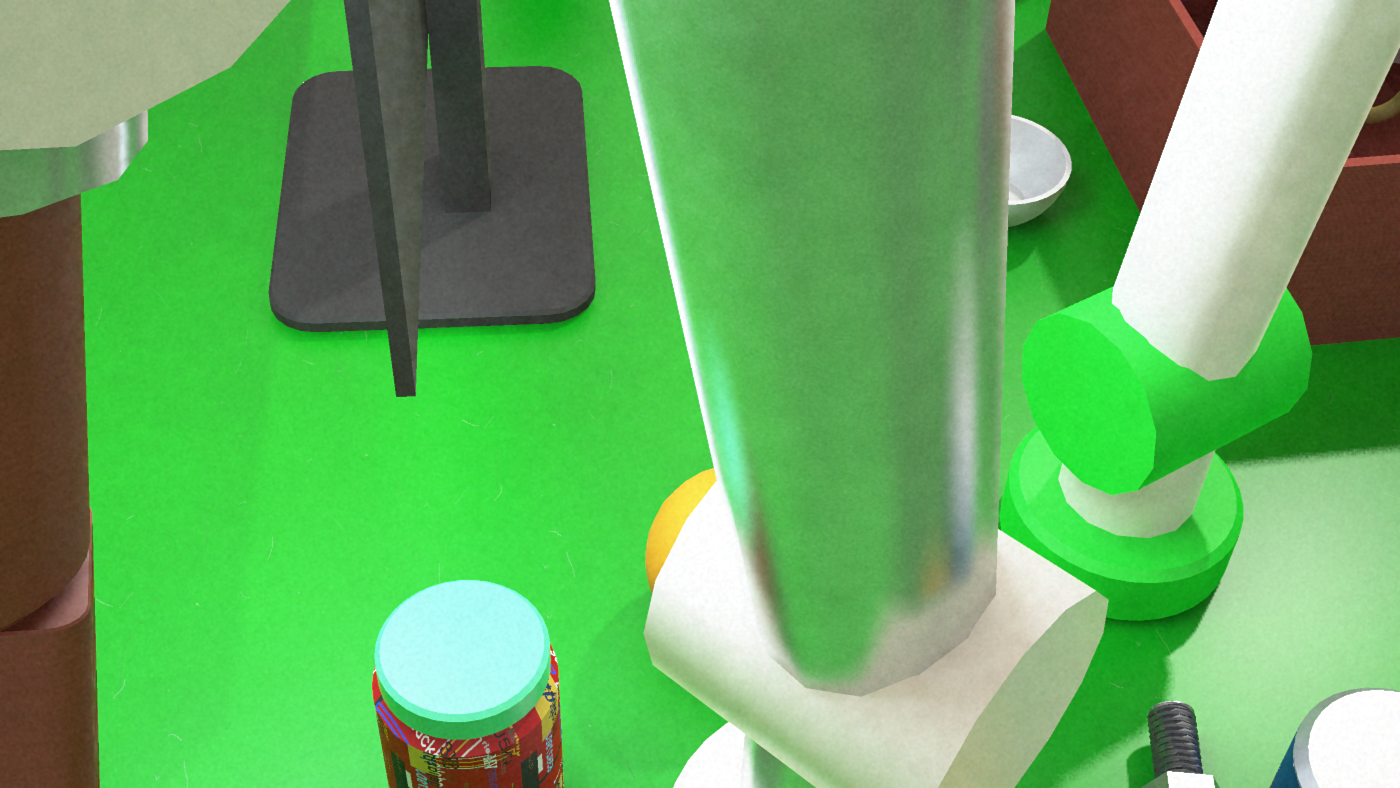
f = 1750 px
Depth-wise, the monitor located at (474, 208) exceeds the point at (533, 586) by 17 cm.
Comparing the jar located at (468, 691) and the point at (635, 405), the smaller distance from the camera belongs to the jar located at (468, 691).
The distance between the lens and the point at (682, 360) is 90 cm.
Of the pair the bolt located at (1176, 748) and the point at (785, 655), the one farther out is the bolt located at (1176, 748).
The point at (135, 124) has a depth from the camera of 24 cm.
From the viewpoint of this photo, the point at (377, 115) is 62 cm away.
